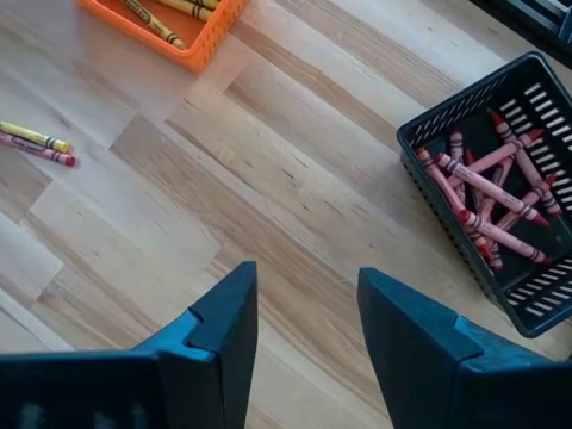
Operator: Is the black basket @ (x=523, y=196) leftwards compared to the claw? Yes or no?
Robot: No
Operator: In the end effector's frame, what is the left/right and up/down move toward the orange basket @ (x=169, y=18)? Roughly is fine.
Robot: Left 0.10 m and up 0.10 m
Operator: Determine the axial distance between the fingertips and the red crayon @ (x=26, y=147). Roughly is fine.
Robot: About 0.20 m
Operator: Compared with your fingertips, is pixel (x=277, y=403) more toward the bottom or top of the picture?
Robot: Bottom
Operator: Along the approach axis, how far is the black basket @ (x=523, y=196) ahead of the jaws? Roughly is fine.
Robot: About 0.18 m
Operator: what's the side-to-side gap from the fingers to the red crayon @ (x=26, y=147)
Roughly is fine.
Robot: Left 0.21 m
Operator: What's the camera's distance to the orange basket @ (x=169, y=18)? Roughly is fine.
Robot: About 0.31 m
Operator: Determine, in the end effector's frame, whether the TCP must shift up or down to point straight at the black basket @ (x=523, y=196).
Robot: Down
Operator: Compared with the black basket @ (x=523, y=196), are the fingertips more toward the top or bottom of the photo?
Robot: Bottom
